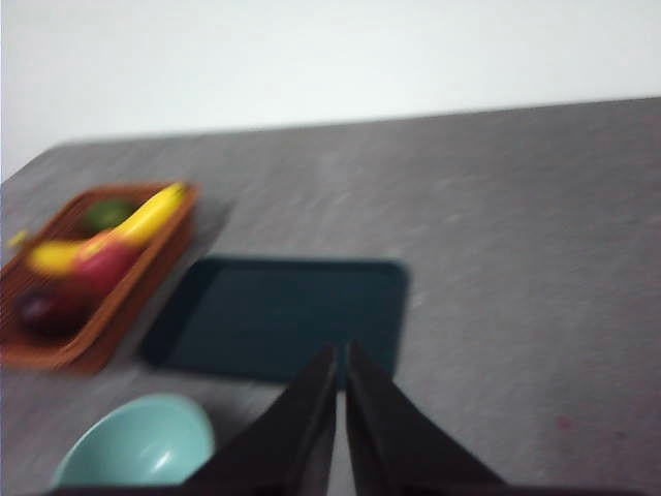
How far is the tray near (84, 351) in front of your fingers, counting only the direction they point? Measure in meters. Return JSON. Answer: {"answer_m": 0.266}
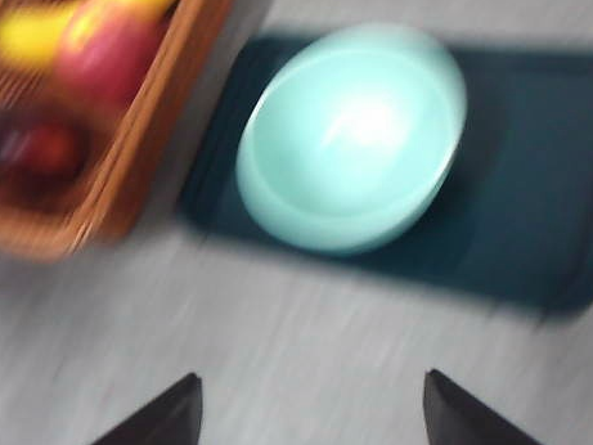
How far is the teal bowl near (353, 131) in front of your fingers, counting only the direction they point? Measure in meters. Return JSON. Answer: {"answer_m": 0.272}
